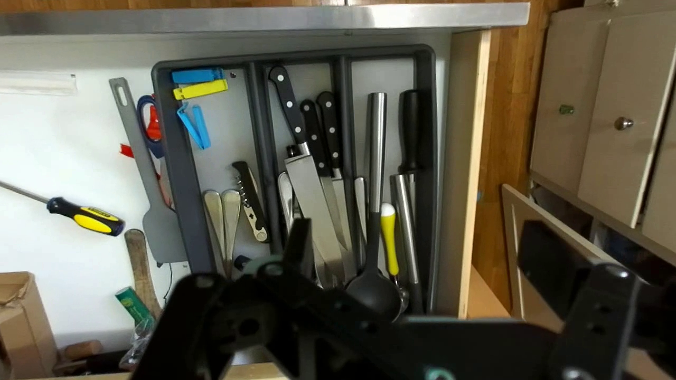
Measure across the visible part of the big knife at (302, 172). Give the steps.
True size ≈ 30.8 cm
Edge pixels: (272, 68), (333, 275)
Size in pixels = √((333 - 272)² + (275 - 68)²) = 216 px
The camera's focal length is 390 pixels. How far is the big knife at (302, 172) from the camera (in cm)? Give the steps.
Distance = focal length · true size / size in pixels = 390 · 30.8 / 216 = 55.6 cm
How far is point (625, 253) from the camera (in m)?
0.94
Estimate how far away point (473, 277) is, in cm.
63.1
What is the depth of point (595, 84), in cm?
97.7
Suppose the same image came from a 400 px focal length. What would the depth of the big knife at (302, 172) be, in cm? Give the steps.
Distance = focal length · true size / size in pixels = 400 · 30.8 / 216 = 57.0 cm
